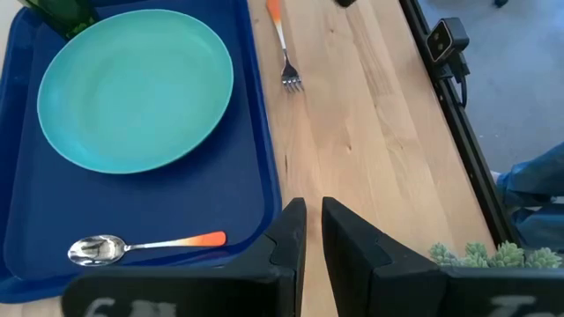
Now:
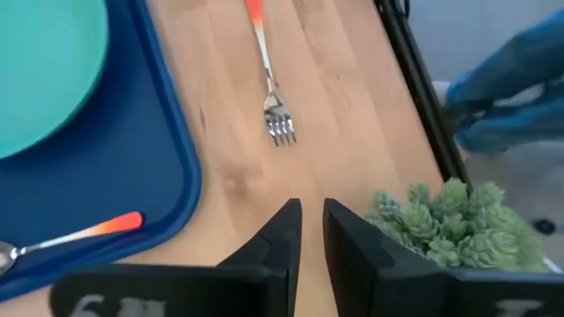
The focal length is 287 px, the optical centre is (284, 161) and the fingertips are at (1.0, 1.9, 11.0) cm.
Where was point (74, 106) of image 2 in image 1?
[199, 141]
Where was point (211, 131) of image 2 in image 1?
[291, 177]
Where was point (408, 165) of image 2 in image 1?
[462, 230]
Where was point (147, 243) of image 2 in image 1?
[225, 259]
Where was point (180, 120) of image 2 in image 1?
[270, 162]
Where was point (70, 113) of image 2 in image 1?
[194, 146]
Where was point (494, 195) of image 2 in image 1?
[551, 259]
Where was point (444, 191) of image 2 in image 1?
[501, 250]
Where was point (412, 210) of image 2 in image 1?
[472, 260]
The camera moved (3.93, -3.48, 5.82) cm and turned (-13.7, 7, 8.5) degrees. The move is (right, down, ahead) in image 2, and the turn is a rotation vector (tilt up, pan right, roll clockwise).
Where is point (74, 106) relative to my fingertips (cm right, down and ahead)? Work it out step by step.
Match in image 1: (199, 141)
Lens distortion: small
Corrected for the turn = (199, 141) rotated by (13.7, -7, -8.5) degrees = (147, 84)
Disparity in x = 147 - 74 = 73 px
Pixels from centre = 147 - 284 = -137 px
Depth = (focal length * move right - pixels from centre * move ahead) / disparity = (287 * 3.93 - (-137) * 5.82) / 73 = (1127.91 - (-797.34)) / 73 = 1925.25 / 73 = 26.4 cm
Right of the camera ~ -19.6 cm
Down from the camera ~ -5.1 cm
From the fingertips = (right, down, depth) - fingertips = (-19.6, -5.1, 26.4) - (1.0, 1.9, 11.0) = (-20.6, -7.0, 15.4) cm
Between the fingers? no
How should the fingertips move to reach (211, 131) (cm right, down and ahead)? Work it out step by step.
Match in image 1: (291, 177)
Lens distortion: small
Corrected for the turn = (291, 177) rotated by (13.7, -7, -8.5) degrees = (253, 109)
Disparity in x = 253 - 211 = 42 px
Pixels from centre = 253 - 284 = -31 px
Depth = (focal length * move right - pixels from centre * move ahead) / disparity = (287 * 3.93 - (-31) * 5.82) / 42 = (1127.91 - (-180.42)) / 42 = 1308.33 / 42 = 31.2 cm
Right of the camera = (x - centre x) * depth / focal length = (211 - 284) * 31.2 / 287 = -7.9 cm
Down from the camera = (y - centre y) * depth / focal length = (131 - 161) * 31.2 / 287 = -3.3 cm
From the fingertips = (right, down, depth) - fingertips = (-7.9, -3.3, 31.2) - (1.0, 1.9, 11.0) = (-8.9, -5.2, 20.2) cm
Between the fingers? no
